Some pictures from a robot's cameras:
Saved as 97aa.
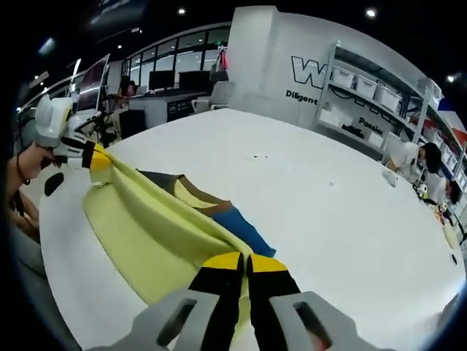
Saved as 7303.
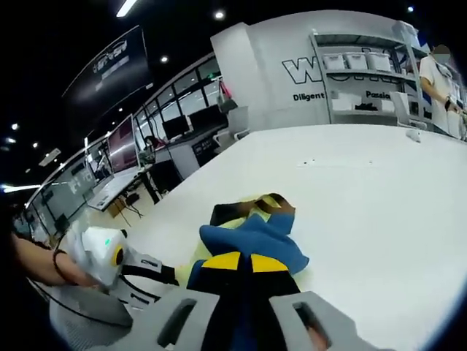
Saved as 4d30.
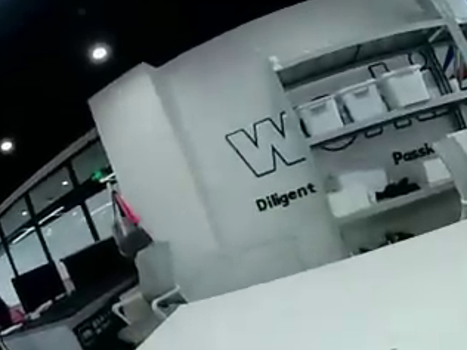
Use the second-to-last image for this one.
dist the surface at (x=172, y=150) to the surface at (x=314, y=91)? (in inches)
97.2 inches

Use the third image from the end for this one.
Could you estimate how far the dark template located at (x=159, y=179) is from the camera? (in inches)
11.4 inches

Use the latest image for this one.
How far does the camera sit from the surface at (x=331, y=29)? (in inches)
100.1 inches

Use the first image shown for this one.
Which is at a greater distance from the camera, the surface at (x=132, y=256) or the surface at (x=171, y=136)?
The surface at (x=171, y=136)

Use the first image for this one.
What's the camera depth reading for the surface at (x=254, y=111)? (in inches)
39.9 inches

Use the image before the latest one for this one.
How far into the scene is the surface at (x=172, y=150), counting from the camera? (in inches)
86.7 inches

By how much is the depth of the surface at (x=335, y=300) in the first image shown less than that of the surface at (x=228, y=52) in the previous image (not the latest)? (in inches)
69.9 inches

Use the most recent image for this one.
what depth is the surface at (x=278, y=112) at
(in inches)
106.1 inches

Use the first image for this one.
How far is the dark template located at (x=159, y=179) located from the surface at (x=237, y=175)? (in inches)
6.8 inches

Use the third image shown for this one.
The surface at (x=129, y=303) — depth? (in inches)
84.6 inches

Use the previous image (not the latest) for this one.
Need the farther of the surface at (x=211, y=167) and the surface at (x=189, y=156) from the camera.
The surface at (x=189, y=156)

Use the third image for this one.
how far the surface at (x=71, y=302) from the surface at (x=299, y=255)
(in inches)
88.2 inches

